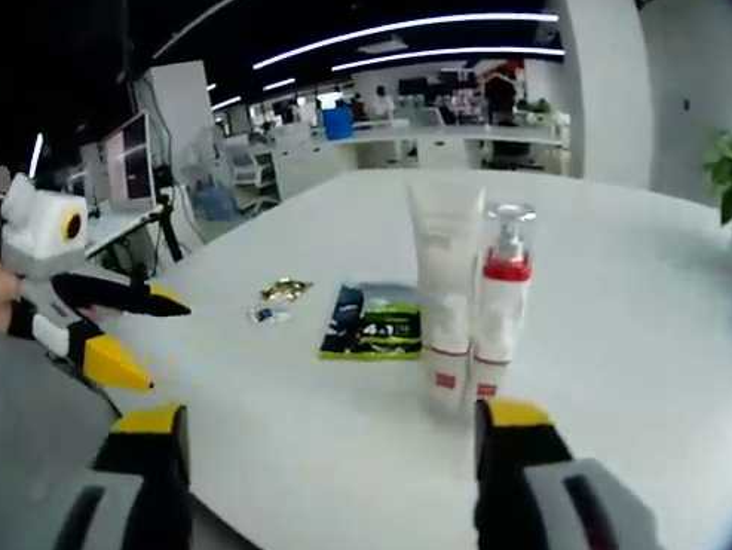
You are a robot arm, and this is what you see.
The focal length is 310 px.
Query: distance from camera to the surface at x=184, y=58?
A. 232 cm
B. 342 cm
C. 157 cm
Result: B. 342 cm
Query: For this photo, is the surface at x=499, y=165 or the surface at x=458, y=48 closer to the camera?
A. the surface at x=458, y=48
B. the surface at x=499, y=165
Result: B. the surface at x=499, y=165
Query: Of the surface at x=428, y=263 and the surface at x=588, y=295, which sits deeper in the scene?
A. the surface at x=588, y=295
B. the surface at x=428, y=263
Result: A. the surface at x=588, y=295
